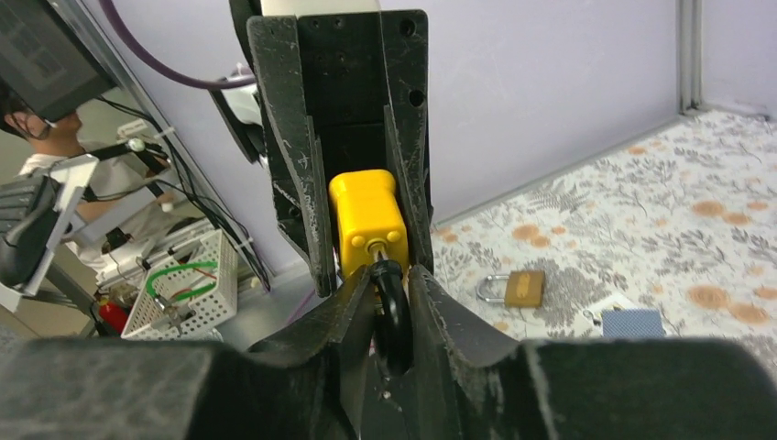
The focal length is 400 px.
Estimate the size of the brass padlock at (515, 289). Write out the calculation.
True size ≈ 10.5 cm
Opposite edges: (476, 289), (543, 289)
Size in the image = 543 - 476 = 67 px
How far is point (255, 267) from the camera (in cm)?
85.8
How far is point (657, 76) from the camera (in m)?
0.85
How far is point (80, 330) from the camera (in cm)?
253.5
